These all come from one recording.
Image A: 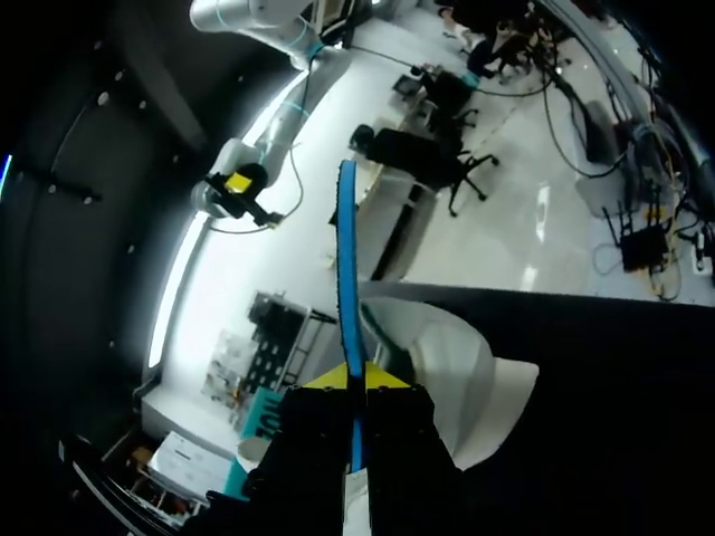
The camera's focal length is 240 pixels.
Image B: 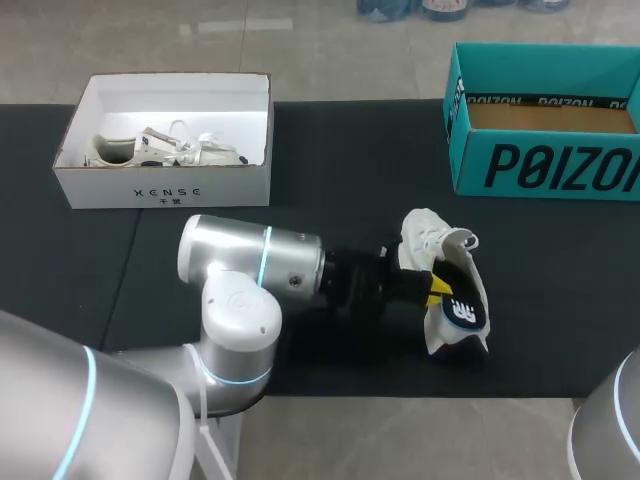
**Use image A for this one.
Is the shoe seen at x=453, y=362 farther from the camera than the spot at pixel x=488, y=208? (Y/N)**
N

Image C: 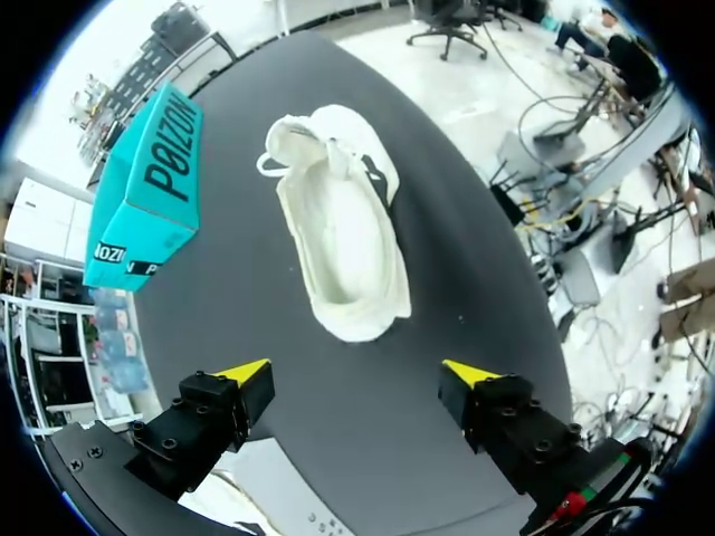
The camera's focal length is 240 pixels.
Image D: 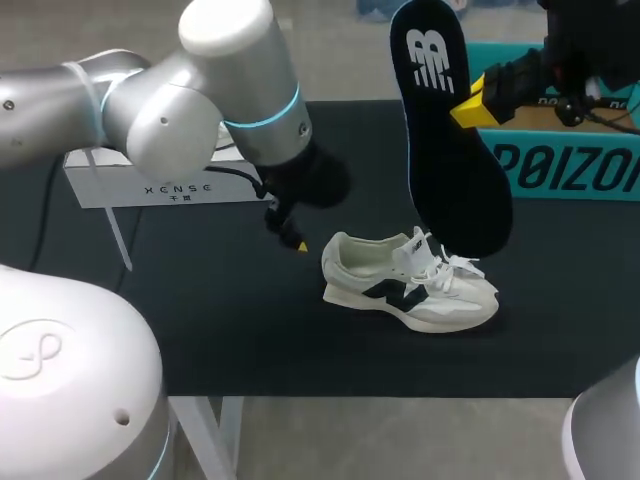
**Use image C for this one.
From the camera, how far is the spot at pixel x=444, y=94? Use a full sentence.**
The camera is separated from the spot at pixel x=444, y=94 by 111 cm.

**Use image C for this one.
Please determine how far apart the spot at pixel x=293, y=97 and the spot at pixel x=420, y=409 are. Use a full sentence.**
The spot at pixel x=420, y=409 lies at a distance from the spot at pixel x=293, y=97 of about 53 cm.

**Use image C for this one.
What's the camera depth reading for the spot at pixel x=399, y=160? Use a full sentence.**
The z-distance from the camera to the spot at pixel x=399, y=160 is 28 cm.

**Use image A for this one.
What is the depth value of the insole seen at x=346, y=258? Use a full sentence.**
The range from the camera to the insole seen at x=346, y=258 is 10 cm.

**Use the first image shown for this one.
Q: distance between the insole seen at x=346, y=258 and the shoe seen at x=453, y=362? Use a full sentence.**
The insole seen at x=346, y=258 and the shoe seen at x=453, y=362 sit about 8 cm from each other.

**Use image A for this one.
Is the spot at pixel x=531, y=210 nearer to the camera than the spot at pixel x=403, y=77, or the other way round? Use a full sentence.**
Of the spot at pixel x=403, y=77 and the spot at pixel x=531, y=210, the camera is closer to the spot at pixel x=531, y=210.

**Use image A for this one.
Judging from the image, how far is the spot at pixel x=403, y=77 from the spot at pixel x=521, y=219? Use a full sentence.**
The spot at pixel x=403, y=77 and the spot at pixel x=521, y=219 are 377 cm apart.

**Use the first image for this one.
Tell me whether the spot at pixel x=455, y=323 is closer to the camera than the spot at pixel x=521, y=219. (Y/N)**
Y

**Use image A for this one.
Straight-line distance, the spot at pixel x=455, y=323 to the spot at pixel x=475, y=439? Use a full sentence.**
The estimated distance from the spot at pixel x=475, y=439 to the spot at pixel x=455, y=323 is 8 cm.

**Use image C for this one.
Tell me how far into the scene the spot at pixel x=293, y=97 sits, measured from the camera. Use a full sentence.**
Seen from the camera, the spot at pixel x=293, y=97 lies at a depth of 34 cm.

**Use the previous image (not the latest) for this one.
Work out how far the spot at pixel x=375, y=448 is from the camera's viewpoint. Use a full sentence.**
The photo places the spot at pixel x=375, y=448 at a depth of 23 cm.

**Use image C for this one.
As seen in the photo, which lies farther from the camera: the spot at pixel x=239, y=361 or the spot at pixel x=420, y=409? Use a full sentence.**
Of the spot at pixel x=239, y=361 and the spot at pixel x=420, y=409, the camera is farther from the spot at pixel x=239, y=361.

